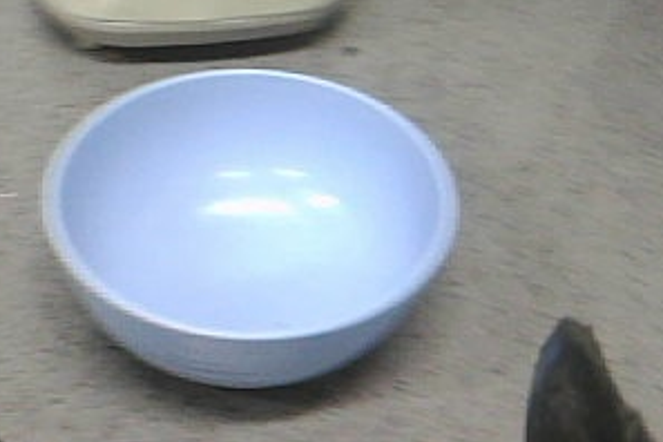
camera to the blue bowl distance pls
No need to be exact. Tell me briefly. That's 411 mm.
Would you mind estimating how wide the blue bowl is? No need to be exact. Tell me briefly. Approximately 129 mm.
